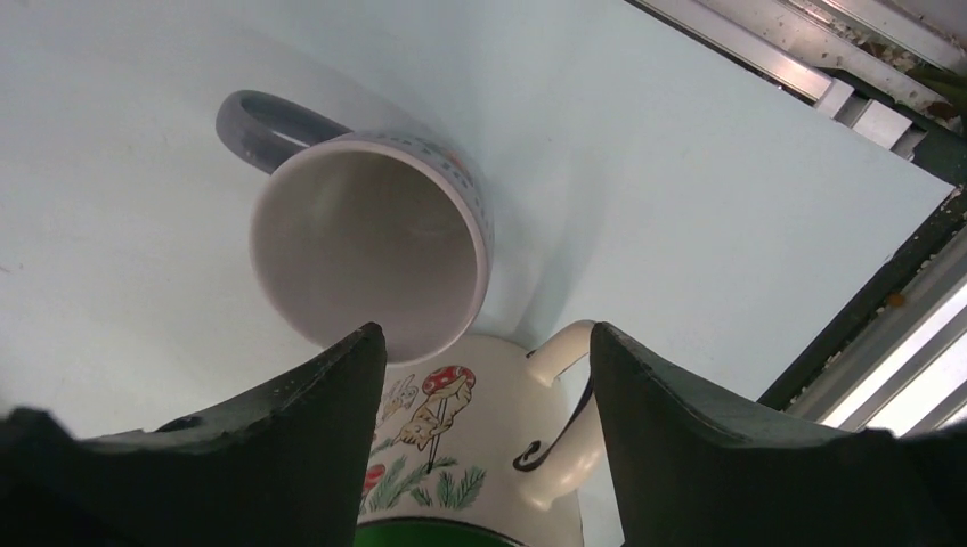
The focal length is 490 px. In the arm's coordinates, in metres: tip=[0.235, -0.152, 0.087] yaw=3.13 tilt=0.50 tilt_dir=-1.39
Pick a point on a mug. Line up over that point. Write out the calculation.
Mug: pixel (371, 236)
Going straight down, the gripper lands at: (506, 244)
Offset right in the picture ~ -0.050 m
Offset up in the picture ~ 0.015 m
Picture right, in the arm's axes = (cos(yaw), sin(yaw)) = (cos(3.13), sin(3.13)) = (-1.000, 0.012)
Picture up, in the arm's axes = (-sin(yaw), cos(yaw)) = (-0.012, -1.000)
Move = offset right * picture right + offset up * picture up = -0.050 * (-1.000, 0.012) + 0.015 * (-0.012, -1.000) = (0.050, -0.016) m
Goal = tip + move = (0.235, -0.152) + (0.050, -0.016) = (0.285, -0.168) m
Length of the move = sqrt(0.050**2 + (-0.016)**2) = 0.052 m
Lined up before the move (within 0.02 m)? 0.052 >= 0.02, so no
